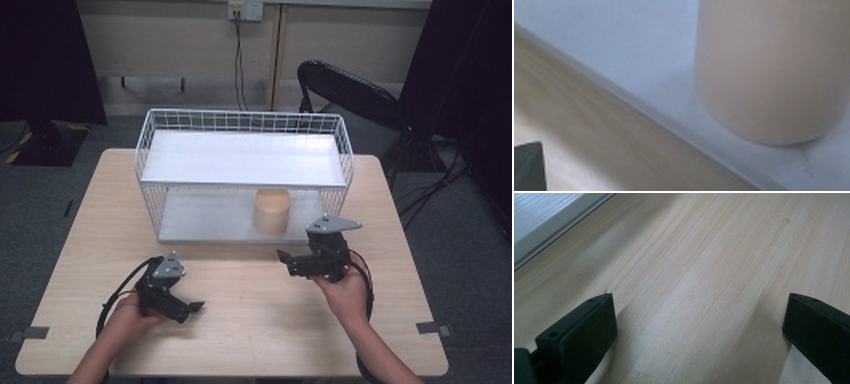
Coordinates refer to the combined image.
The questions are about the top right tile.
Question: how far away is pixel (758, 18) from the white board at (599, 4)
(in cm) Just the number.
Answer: 16.7

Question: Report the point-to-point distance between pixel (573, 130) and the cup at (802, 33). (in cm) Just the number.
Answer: 14.3

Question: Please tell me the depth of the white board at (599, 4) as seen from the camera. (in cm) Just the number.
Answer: 29.9

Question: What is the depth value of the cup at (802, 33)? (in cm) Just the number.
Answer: 15.9

